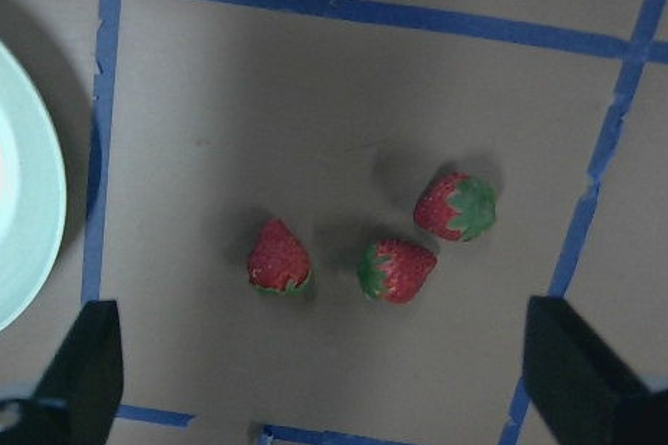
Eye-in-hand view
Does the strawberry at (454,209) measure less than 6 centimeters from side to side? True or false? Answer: True.
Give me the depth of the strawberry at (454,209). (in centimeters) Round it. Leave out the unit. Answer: 30
